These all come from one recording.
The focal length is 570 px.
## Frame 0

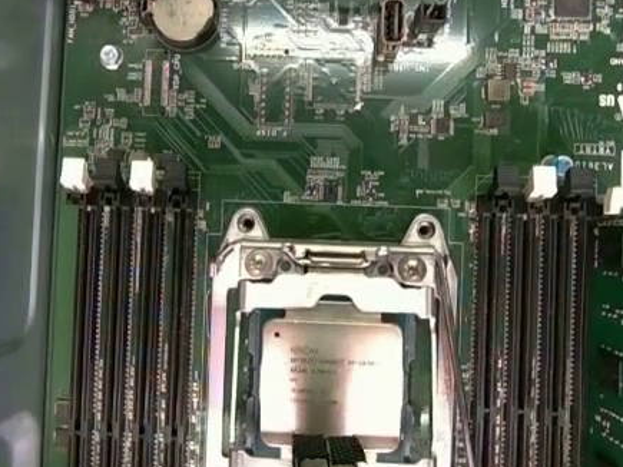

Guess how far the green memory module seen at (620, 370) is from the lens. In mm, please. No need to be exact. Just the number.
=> 156
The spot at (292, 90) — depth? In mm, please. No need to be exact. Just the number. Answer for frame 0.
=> 179
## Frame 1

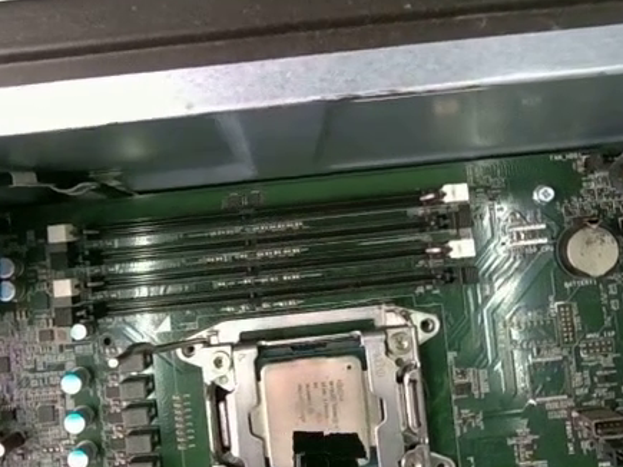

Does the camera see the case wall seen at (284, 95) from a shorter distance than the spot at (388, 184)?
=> yes
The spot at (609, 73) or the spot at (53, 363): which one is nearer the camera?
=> spot at (609, 73)
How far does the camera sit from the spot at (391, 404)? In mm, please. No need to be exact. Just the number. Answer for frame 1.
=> 217
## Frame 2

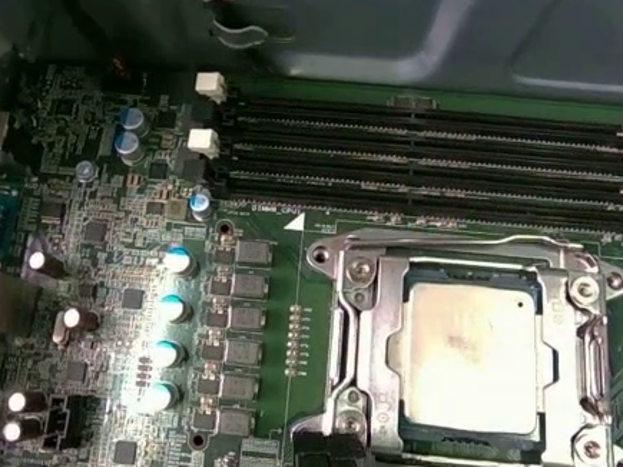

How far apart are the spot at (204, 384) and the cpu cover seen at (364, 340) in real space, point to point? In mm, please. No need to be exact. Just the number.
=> 51
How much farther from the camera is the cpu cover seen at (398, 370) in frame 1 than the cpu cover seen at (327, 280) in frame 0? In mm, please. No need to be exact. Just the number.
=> 48
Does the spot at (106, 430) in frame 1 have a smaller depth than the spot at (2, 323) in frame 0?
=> no
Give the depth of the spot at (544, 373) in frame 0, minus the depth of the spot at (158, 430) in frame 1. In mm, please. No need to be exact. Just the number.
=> -45
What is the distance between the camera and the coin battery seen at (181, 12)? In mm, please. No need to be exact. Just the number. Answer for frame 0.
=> 174
